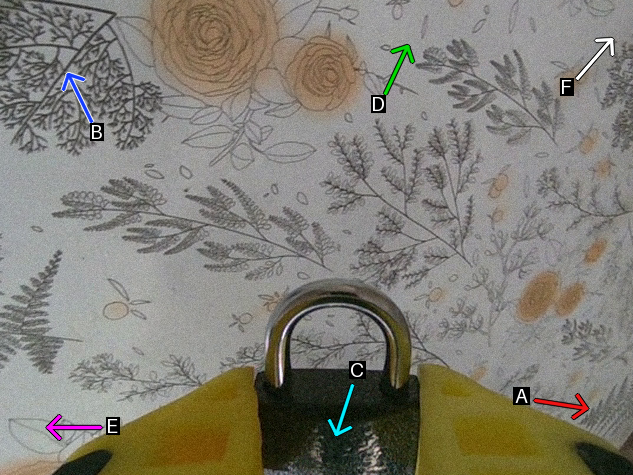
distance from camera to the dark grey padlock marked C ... 8.4 centimetres
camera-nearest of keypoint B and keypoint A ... Keypoint B
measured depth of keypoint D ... 17.8 centimetres
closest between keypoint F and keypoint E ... Keypoint E
